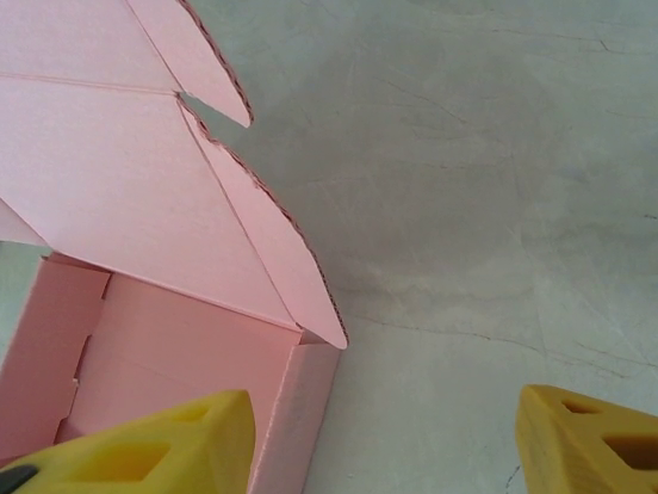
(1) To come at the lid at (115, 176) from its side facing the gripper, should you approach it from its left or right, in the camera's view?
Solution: right
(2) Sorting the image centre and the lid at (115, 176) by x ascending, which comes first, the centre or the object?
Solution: the object
